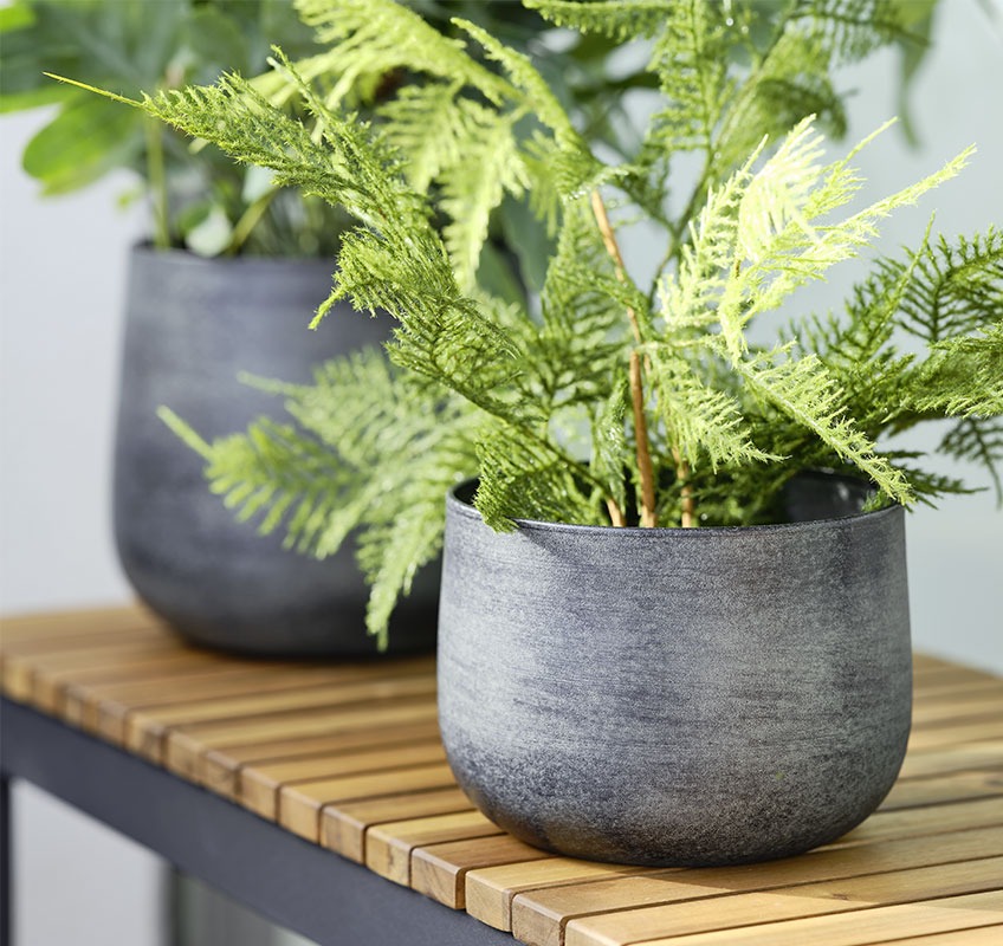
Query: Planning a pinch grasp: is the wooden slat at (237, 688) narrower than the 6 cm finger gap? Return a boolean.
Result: true
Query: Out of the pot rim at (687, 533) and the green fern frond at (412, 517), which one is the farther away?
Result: green fern frond
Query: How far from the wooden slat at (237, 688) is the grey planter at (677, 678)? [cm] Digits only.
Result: 41.0
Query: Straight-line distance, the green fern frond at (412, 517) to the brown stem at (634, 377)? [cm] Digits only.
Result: 16.0
